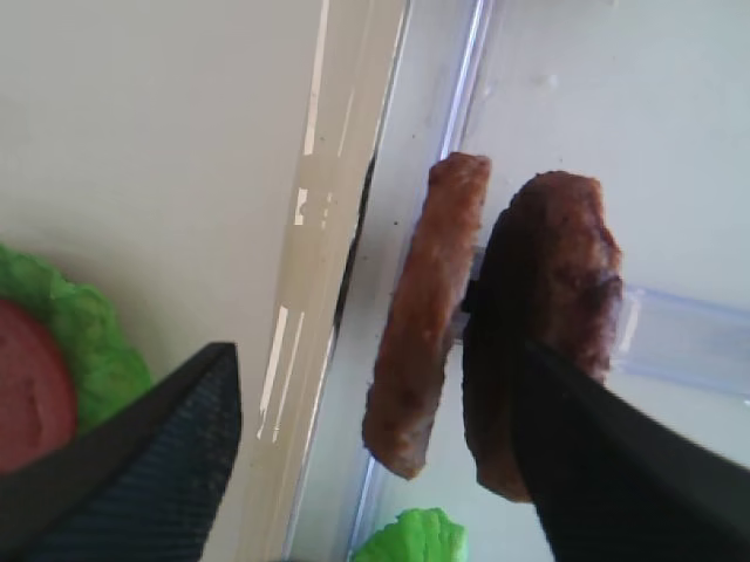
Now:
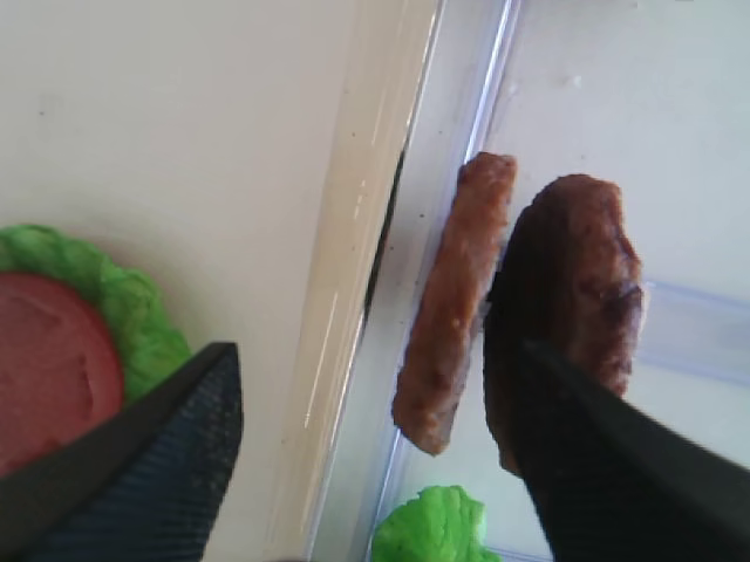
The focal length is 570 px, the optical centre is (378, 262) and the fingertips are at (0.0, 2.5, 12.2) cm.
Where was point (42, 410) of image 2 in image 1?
out of view
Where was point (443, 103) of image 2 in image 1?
[415, 106]
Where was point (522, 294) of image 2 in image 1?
[502, 300]
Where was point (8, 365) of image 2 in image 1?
out of view
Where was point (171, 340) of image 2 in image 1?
[127, 359]
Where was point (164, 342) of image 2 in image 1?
[120, 362]
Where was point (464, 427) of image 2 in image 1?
[441, 447]
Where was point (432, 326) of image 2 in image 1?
[402, 339]
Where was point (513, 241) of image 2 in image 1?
[491, 247]
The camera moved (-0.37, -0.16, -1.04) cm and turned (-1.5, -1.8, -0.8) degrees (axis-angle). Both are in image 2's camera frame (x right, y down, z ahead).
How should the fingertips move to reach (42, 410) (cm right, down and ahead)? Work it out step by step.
In image 1: out of view, so can't triangulate
Depth ≈ 20.1 cm
Right of the camera = (x - centre x) * depth / focal length = (42 - 378) * 20.1 / 570 = -11.8 cm
Down from the camera = (y - centre y) * depth / focal length = (410 - 262) * 20.1 / 570 = 5.2 cm
From the fingertips = (right, down, depth) - fingertips = (-11.8, 5.2, 20.1) - (0.0, 2.5, 12.2) = (-11.8, 2.7, 7.9) cm
Would closing now pinch that exact spot? no
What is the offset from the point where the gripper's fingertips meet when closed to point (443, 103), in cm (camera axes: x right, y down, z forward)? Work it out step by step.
In image 1: (415, 106)
Lens distortion: small
Without the rotation = (415, 106) rotated by (1.5, 1.8, 0.8) degrees = (436, 90)
Disparity in y = 90 - 103 = -13 px
Pixels from centre = 90 - 262 = -172 px
Depth = (focal length * move down - pixels from centre * move ahead) / disparity = (570 * (-0.16) - (-172) * (-1.04)) / (-13) = (-91.2 - 178.88) / (-13) = -270.08 / (-13) = 20.8 cm
Right of the camera = (x - centre x) * depth / focal length = (443 - 378) * 20.8 / 570 = 2.4 cm
Down from the camera = (y - centre y) * depth / focal length = (103 - 262) * 20.8 / 570 = -5.8 cm
From the fingertips = (right, down, depth) - fingertips = (2.4, -5.8, 20.8) - (0.0, 2.5, 12.2) = (2.4, -8.3, 8.6) cm
Would closing now pinch that exact spot? no
